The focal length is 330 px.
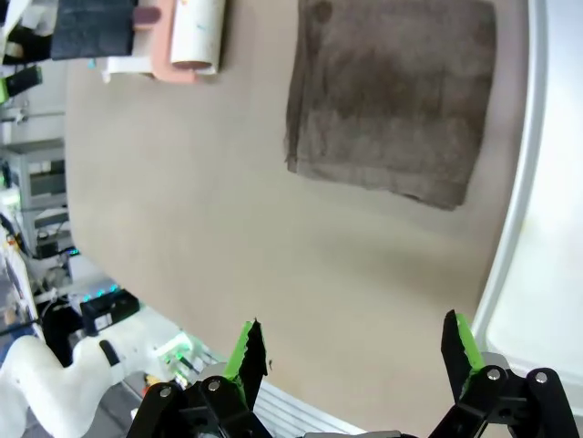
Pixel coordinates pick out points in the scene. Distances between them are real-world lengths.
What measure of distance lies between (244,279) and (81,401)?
39.6cm

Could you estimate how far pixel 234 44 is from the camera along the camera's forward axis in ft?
0.98

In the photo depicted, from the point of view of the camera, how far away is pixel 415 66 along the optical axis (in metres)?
0.21

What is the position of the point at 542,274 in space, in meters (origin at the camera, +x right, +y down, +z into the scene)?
(0.190, 0.034, 0.194)

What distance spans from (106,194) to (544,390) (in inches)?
23.13

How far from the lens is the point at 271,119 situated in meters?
0.30

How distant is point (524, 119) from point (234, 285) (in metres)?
0.33

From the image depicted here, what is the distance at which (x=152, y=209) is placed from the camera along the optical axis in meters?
0.43

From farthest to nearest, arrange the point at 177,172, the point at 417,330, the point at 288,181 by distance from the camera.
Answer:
the point at 177,172 > the point at 288,181 > the point at 417,330

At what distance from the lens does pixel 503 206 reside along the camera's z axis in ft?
0.67

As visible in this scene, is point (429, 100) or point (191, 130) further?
point (191, 130)

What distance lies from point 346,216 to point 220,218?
14.8cm

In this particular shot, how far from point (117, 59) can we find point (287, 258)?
26.0 centimetres

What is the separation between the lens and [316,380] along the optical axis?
1.108 feet

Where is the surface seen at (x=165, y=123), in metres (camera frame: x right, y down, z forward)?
(-0.150, -0.130, 0.379)

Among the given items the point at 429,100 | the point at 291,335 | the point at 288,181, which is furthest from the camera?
the point at 291,335

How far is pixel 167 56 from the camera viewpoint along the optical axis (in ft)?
0.89

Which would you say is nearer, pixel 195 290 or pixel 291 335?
pixel 291 335

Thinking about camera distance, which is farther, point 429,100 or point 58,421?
point 58,421

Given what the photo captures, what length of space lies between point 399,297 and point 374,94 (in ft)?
0.54

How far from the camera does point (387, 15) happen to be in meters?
0.21

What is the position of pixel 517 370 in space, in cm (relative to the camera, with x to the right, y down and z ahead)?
(19.3, 11.7, 21.2)

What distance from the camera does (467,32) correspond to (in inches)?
7.20
